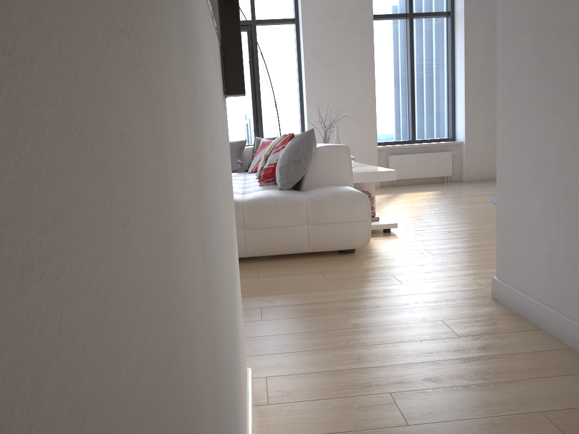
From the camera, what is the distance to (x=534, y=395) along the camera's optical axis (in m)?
1.48

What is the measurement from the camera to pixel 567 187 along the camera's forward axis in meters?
1.75

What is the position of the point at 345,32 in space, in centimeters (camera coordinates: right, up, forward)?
(77, 256, 696)

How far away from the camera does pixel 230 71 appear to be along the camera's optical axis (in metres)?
1.31

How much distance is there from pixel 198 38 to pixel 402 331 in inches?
64.0

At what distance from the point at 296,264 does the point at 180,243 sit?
9.28 feet

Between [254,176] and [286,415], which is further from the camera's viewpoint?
[254,176]

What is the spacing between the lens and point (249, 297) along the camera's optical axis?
257cm

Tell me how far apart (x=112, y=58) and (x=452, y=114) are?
7.95m

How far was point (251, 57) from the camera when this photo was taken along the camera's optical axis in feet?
24.0

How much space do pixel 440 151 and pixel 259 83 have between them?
113 inches

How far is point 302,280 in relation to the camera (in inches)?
111

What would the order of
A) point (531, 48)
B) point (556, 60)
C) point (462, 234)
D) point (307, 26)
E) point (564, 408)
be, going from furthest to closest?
point (307, 26) → point (462, 234) → point (531, 48) → point (556, 60) → point (564, 408)

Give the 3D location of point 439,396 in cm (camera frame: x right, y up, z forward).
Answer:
(45, -54, 150)

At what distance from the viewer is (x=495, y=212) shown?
4672mm

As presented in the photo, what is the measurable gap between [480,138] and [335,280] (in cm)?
542

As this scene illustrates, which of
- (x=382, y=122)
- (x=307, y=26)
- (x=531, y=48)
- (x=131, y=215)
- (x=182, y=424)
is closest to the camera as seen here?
(x=131, y=215)

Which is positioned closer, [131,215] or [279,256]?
[131,215]

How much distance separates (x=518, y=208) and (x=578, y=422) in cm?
97

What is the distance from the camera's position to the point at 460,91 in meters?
7.35

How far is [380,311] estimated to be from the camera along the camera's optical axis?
2257 millimetres

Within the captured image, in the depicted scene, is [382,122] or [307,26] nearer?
[307,26]

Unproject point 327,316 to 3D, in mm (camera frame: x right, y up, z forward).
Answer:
(170, -442, 2233)
